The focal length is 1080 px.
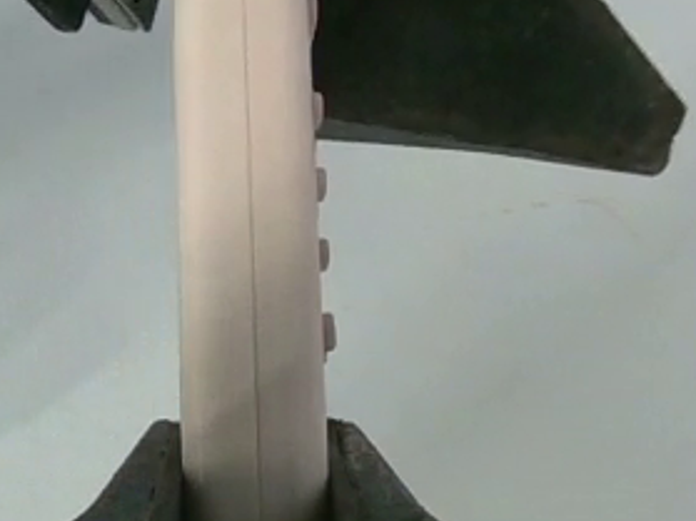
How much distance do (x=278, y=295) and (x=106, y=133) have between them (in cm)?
44.4

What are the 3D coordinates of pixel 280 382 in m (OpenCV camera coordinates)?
(-0.008, 0.013, 0.117)

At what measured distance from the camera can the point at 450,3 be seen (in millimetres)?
179

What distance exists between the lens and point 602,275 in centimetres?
46.6

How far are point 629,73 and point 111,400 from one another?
13.58 inches

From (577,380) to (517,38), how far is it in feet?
0.95

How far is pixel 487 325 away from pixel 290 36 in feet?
1.14

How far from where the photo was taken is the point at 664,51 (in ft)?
1.70

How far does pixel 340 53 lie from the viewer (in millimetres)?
180

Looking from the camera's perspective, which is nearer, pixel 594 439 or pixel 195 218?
pixel 195 218

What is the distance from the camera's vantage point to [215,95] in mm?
123

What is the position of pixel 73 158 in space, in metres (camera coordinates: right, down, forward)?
(-0.140, -0.052, 0.538)

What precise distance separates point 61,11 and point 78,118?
39.3cm

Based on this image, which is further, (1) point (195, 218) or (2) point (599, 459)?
(2) point (599, 459)

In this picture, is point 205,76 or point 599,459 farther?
point 599,459

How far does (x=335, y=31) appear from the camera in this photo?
0.18 m

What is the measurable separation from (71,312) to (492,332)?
194 mm

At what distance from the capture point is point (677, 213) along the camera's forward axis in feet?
1.56

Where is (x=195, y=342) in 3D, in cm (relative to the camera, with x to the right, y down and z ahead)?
(-1.7, 0.9, 11.7)

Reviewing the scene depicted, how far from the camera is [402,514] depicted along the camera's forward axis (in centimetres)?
10.6

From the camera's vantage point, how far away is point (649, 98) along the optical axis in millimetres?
173
